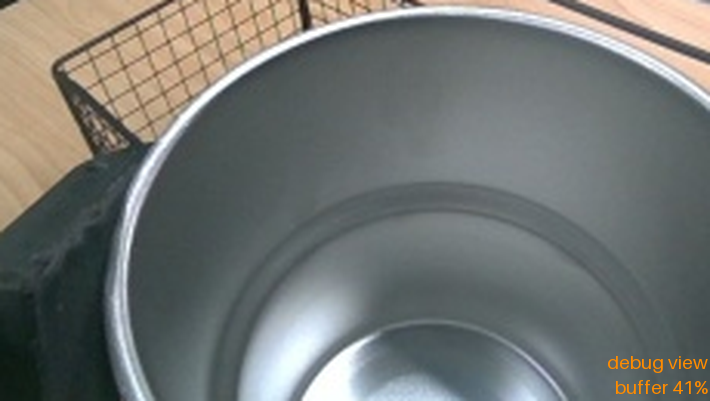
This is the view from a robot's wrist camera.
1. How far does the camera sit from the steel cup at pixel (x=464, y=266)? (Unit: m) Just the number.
0.119
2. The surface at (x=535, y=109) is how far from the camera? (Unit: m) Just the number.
0.098
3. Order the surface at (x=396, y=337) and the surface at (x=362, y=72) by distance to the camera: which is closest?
surface at (x=362, y=72)
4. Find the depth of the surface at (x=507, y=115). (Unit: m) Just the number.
0.101
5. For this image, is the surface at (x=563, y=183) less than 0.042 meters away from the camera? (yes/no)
No.
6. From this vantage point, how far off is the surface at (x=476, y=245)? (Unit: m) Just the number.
0.117
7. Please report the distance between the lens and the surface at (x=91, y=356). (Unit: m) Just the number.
0.074
